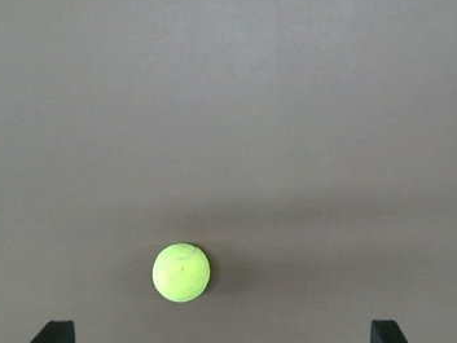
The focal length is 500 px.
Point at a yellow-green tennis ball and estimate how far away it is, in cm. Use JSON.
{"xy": [181, 264], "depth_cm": 56.8}
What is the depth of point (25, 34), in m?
0.600
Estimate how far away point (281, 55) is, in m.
0.591
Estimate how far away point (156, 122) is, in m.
0.603
